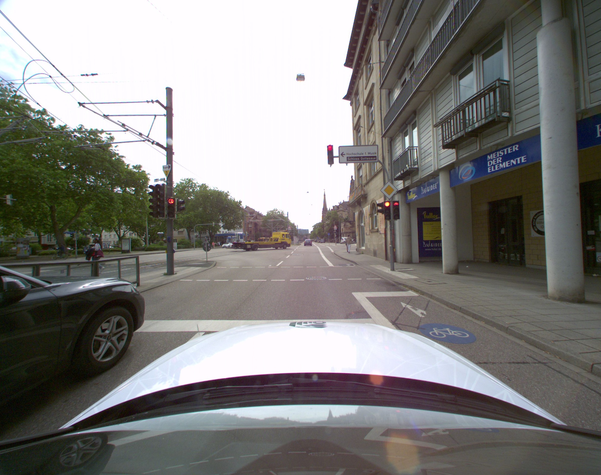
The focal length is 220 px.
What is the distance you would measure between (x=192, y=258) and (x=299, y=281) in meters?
15.1

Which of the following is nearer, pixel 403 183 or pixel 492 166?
pixel 492 166

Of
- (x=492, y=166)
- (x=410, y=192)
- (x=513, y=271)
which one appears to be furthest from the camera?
(x=410, y=192)

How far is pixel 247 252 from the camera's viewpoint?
26972 mm

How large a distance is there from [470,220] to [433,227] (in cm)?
199

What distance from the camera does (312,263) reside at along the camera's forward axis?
14076mm

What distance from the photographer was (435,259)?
1250cm

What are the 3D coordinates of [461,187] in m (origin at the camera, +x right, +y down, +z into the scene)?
(8.50, -2.61, 12.17)

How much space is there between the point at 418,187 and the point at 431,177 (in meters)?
0.76

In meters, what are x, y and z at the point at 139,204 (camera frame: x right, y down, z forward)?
(-26.72, -4.98, 36.35)

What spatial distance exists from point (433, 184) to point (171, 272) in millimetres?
11579

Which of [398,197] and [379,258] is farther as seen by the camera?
[379,258]

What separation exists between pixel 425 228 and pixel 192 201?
70351mm

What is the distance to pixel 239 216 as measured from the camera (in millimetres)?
74807

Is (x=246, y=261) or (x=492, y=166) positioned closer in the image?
(x=492, y=166)

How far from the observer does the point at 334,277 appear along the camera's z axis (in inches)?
335

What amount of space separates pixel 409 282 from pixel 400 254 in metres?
5.59

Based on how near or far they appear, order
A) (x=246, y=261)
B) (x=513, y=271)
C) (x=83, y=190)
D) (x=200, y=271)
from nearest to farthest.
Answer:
(x=513, y=271) → (x=200, y=271) → (x=246, y=261) → (x=83, y=190)

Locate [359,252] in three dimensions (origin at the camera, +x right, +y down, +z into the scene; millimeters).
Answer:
(5048, 1454, 20790)

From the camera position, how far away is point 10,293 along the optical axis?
5.85ft

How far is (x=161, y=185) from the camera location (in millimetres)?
9145

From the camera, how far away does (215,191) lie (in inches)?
2620

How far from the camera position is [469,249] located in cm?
1211
